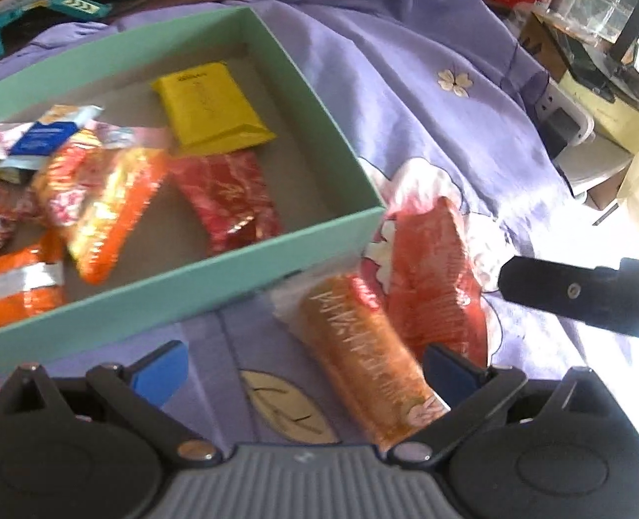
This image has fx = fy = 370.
Say the depth of the purple cloth located at (424, 101). Round it. Answer in a sentence. Answer: Its depth is about 31 cm.
Compare the depth of the shiny orange bag located at (111, 215) and the yellow pack located at (205, 108); which is closer to the camera? Tell me briefly. Answer: Should be the shiny orange bag.
What's the camera depth reading for the green box located at (151, 294)? Round it. Answer in a sentence. Answer: The camera is 15 cm from the green box located at (151, 294).
